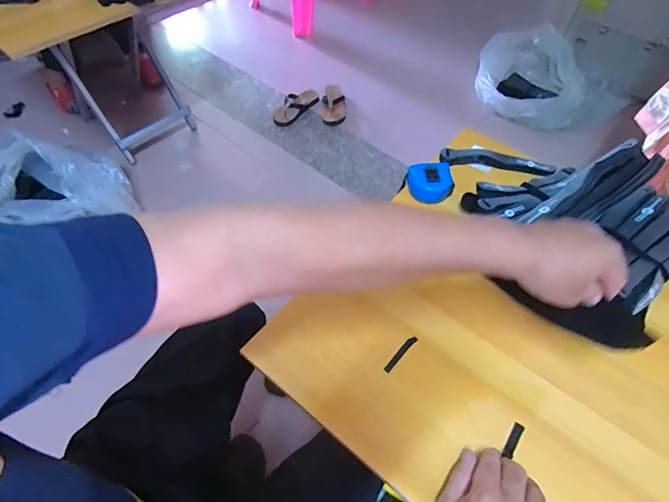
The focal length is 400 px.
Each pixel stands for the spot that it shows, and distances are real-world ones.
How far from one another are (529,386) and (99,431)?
533 millimetres

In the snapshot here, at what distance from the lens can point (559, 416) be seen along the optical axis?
1.532 feet

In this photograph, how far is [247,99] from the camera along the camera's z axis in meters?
1.633

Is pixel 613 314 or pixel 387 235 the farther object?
pixel 613 314

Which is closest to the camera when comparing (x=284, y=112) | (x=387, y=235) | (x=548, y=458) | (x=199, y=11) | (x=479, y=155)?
(x=387, y=235)

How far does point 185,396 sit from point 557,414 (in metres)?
0.467

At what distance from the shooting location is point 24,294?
0.684ft

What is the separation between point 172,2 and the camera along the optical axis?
2036 millimetres

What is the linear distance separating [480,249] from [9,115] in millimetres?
1992

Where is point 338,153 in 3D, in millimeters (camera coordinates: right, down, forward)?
(15, -363, 1477)

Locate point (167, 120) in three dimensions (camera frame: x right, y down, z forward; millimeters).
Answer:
(-593, -464, 1416)

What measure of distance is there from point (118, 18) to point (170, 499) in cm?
111.7

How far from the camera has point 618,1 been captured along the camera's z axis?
5.005ft

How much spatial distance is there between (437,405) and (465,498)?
11.2 centimetres

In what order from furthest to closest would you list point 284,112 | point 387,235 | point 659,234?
1. point 284,112
2. point 659,234
3. point 387,235

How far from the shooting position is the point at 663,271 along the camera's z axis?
1.656ft

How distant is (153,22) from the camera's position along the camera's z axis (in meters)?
1.974

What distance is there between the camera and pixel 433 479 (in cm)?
42.6

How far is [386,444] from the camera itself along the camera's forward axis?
45.3cm

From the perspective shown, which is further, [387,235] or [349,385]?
[349,385]

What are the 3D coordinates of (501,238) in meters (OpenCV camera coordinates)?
(0.133, -0.010, 0.318)

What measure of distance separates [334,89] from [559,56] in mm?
1006

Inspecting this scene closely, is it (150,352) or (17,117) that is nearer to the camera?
(150,352)
